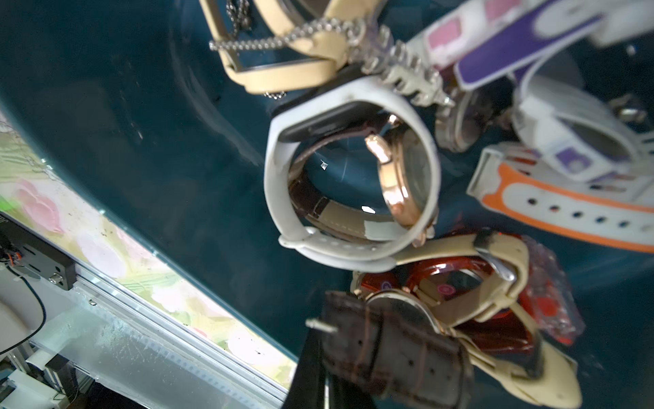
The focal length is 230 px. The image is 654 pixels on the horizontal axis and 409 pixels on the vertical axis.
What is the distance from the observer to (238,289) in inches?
4.08

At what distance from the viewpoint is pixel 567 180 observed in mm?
68

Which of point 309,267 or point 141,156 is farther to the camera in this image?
point 309,267

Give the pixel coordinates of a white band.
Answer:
(282, 176)

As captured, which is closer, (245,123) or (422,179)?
(422,179)

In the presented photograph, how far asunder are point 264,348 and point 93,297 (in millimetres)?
251

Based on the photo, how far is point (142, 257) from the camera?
23.1 cm

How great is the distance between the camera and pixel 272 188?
9.8 centimetres

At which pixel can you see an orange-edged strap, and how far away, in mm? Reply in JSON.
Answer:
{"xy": [566, 212], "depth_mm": 69}

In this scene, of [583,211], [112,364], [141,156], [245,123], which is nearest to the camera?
[583,211]

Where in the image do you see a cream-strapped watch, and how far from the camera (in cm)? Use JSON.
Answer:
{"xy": [495, 255], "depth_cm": 8.2}

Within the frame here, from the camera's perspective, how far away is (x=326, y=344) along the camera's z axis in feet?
0.214

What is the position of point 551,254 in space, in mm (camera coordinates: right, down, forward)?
(96, 21, 96)

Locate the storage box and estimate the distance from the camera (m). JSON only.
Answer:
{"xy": [158, 160], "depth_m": 0.106}

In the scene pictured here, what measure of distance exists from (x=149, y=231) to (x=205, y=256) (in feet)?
0.076

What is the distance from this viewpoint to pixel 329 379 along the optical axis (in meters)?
0.066

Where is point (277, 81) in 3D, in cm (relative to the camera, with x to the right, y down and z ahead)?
(-1.5, -3.6, 7.5)

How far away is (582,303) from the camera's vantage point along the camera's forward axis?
0.110 metres

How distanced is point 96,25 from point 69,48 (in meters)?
0.012

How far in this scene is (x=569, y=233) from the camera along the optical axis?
0.072m

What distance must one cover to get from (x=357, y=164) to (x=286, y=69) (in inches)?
2.33
